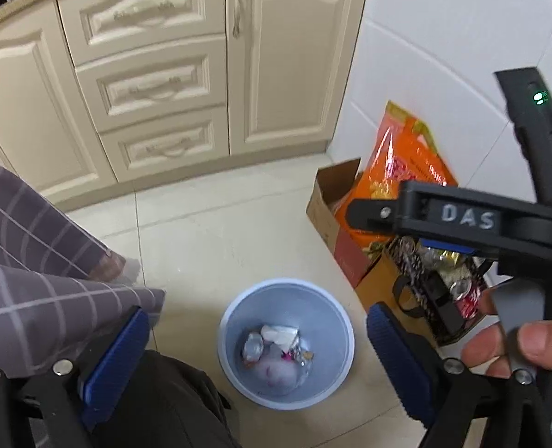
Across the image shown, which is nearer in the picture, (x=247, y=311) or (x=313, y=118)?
(x=247, y=311)

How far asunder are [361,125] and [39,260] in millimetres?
931

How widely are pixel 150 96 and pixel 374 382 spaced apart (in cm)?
101.0

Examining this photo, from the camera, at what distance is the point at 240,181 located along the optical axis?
1.029 metres

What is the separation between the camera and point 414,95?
62.9 centimetres

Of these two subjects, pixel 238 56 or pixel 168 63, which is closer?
pixel 168 63

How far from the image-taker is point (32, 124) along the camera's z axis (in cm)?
54.4

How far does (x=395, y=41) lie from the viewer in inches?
23.82

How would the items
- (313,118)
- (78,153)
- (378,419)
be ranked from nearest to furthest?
(378,419) → (78,153) → (313,118)

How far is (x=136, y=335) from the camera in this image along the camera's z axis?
96 millimetres

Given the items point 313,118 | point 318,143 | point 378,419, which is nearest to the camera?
point 378,419

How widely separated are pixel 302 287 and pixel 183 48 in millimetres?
642

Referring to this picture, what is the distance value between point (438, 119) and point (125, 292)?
722 mm

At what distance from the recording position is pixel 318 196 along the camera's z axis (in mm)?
799

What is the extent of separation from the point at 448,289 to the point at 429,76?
0.511 metres

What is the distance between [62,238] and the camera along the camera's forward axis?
0.240m

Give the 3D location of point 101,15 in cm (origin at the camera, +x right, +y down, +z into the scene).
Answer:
(-39.2, -49.1, 43.3)

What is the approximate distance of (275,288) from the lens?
1.806 ft

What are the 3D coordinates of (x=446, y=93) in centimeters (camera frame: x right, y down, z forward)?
(40.8, -30.5, 53.2)

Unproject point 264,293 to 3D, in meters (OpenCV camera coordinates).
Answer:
(-0.023, 0.138, 0.553)

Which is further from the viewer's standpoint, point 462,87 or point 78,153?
point 78,153

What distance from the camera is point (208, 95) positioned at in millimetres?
748

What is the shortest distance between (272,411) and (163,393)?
52.9cm
